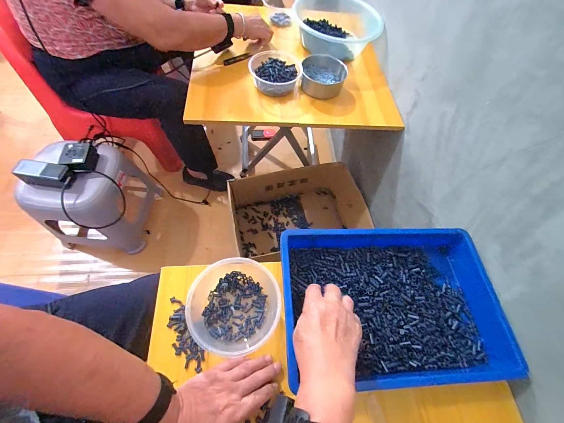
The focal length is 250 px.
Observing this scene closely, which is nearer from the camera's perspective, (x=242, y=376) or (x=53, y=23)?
(x=242, y=376)

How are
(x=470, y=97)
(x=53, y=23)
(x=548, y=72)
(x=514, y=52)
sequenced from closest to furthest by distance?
(x=548, y=72)
(x=514, y=52)
(x=470, y=97)
(x=53, y=23)

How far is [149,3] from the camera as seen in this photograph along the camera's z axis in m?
0.644

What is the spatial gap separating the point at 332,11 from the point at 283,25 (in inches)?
7.85

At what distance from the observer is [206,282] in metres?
0.447

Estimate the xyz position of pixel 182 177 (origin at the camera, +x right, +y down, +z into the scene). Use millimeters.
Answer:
(-439, -148, 1104)

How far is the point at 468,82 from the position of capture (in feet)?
1.636

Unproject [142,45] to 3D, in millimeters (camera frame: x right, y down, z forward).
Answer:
(-412, -492, 744)

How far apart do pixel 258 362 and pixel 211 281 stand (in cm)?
15.3

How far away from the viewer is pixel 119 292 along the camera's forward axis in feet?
1.504

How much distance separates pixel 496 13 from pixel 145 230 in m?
1.196

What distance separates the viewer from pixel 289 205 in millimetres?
1124

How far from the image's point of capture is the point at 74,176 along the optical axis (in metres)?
0.757

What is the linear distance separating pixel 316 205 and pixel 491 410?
838 millimetres

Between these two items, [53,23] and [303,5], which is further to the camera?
[303,5]

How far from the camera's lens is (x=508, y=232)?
0.424m

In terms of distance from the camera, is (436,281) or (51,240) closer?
(436,281)

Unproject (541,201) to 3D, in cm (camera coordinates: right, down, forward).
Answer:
(38.7, -1.5, 37.5)

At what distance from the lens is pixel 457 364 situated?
16.09 inches

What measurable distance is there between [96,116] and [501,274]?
1223mm

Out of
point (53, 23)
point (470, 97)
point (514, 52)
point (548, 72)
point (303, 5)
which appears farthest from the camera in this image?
point (303, 5)

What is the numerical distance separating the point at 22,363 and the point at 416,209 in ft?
2.385

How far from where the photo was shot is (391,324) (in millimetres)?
427
